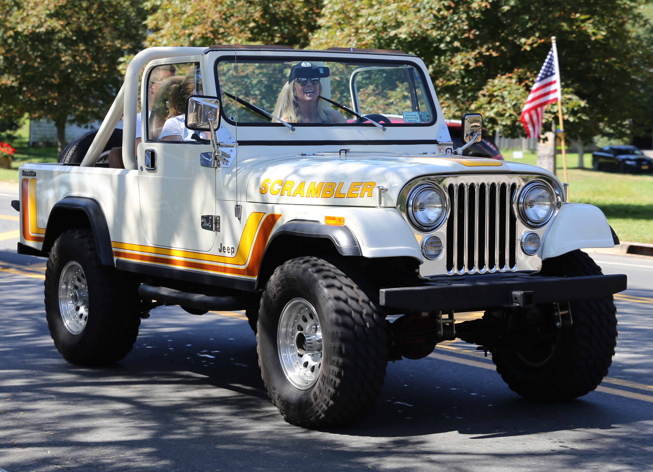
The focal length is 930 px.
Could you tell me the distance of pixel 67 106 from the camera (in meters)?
33.0

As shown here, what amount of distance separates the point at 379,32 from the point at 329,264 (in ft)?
53.6

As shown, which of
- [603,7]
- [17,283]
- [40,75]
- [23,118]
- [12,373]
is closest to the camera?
[12,373]

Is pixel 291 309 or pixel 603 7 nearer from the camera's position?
pixel 291 309

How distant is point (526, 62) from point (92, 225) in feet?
53.3

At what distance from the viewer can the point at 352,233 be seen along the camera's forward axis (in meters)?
4.95

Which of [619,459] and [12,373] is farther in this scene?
[12,373]

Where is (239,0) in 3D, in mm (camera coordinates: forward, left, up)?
(24594, 2289, 6197)

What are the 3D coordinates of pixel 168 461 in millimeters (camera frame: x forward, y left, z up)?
(4684, 794, -1130)

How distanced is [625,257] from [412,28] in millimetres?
7707

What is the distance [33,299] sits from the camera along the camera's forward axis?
974 centimetres

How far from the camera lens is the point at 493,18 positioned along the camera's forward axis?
2066 centimetres

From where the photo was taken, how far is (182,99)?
21.5 feet

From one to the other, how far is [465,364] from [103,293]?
2.77 metres

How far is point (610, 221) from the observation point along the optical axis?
1944cm

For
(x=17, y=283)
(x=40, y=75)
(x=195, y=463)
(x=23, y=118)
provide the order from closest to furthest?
1. (x=195, y=463)
2. (x=17, y=283)
3. (x=40, y=75)
4. (x=23, y=118)

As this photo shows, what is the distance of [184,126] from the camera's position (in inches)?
253

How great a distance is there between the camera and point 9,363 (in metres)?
6.94

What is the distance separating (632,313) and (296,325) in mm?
5157

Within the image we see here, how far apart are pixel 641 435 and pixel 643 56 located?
18.2 metres

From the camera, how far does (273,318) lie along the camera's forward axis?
17.9ft

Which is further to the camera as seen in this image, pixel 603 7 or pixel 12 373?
pixel 603 7

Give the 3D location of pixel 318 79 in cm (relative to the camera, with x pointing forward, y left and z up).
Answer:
(666, 6, 111)
